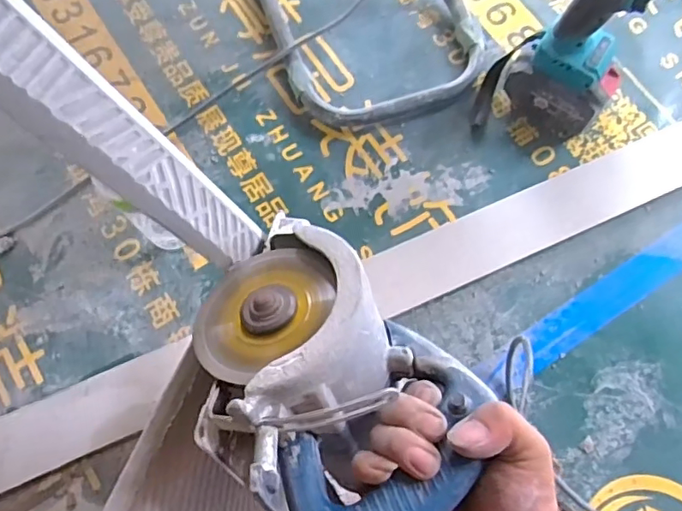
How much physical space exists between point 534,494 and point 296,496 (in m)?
0.13

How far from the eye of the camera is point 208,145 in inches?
28.04

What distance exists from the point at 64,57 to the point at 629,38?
0.75 m

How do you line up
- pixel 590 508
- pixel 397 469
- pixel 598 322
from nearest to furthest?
pixel 397 469
pixel 590 508
pixel 598 322

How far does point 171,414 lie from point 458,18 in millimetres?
617

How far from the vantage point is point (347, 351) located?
30.3 cm

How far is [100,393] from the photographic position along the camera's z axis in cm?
60.2

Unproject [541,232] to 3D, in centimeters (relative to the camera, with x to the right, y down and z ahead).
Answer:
(23.9, -2.7, 65.5)

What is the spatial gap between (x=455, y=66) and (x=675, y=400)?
0.48 metres

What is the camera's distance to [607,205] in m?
0.67

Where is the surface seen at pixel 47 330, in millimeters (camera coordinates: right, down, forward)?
(-334, 87, 648)

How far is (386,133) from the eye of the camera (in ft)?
2.33

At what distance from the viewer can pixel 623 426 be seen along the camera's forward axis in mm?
596

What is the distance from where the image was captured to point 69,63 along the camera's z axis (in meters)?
0.25

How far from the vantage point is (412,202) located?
0.68 metres

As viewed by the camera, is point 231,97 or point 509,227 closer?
point 509,227

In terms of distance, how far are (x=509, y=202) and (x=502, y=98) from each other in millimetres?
146

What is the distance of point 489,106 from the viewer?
0.70m

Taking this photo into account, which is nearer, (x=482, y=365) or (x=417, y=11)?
(x=482, y=365)

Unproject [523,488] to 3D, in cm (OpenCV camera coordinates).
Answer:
(9.7, 12.3, 28.8)

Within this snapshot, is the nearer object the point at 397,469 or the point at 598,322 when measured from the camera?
the point at 397,469

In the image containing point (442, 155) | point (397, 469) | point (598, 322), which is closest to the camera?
point (397, 469)

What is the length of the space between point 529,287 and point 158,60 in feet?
1.84
